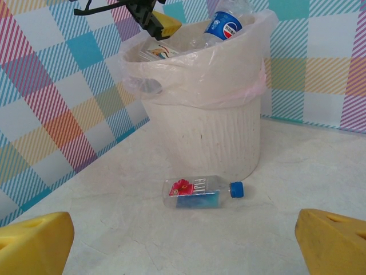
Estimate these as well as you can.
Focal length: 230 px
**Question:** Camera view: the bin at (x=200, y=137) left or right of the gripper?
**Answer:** right

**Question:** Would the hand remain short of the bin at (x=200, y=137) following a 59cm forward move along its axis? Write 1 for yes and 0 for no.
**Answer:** 0

